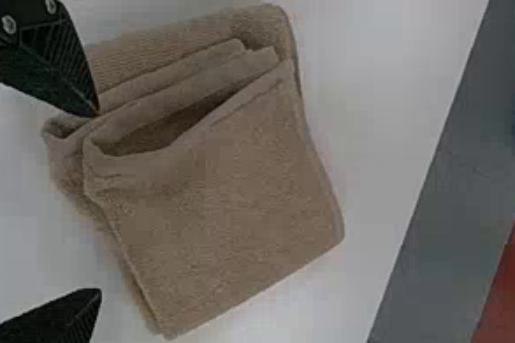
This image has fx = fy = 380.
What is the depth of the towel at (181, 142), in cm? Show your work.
Actual size ~ 20.3 cm
Endpoints: (152, 33), (227, 309)
Size in pixels = sqrt((227 - 152)**2 + (309 - 33)**2) = 286 px
Distance from the camera = focal length * actual size / size in pixels = 380 * 20.3 / 286 = 27.0 cm
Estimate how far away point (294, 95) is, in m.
0.28
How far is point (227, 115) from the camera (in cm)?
26.0
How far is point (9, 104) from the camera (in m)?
0.25
